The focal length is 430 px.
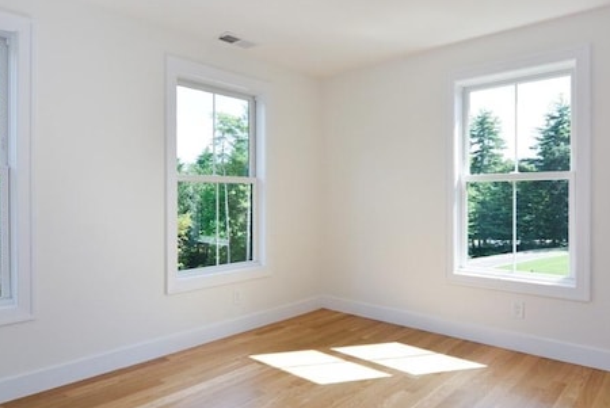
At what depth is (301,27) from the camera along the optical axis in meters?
3.33

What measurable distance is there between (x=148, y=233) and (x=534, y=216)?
304 centimetres

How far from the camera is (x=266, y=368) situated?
3.11 m

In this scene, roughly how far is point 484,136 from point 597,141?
0.88 meters

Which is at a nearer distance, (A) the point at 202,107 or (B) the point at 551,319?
(B) the point at 551,319

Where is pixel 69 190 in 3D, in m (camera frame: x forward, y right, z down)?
(2.92, -1.56, -0.09)

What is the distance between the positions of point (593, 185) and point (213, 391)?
9.70ft

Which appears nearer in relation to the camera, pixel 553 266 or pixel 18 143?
pixel 18 143

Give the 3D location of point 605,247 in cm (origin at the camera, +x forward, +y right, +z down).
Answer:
(295, 212, 30)

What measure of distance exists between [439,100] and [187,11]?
7.25 ft

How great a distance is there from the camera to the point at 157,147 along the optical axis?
3389mm

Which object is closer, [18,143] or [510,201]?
[18,143]

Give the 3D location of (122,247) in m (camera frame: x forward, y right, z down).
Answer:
(3.19, -1.32, 0.31)

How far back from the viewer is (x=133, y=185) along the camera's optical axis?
3.25 m

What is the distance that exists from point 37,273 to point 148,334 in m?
0.93

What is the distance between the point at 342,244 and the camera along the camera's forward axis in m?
4.62

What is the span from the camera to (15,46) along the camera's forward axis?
271 cm

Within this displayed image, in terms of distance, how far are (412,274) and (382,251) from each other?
39 centimetres

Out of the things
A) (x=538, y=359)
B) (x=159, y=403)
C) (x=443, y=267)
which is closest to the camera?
(x=159, y=403)

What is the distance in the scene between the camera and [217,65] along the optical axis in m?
3.75

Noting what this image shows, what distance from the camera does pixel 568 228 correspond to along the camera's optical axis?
3190 millimetres

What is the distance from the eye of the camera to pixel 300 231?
15.1ft

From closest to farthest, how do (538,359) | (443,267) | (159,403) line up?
(159,403) < (538,359) < (443,267)
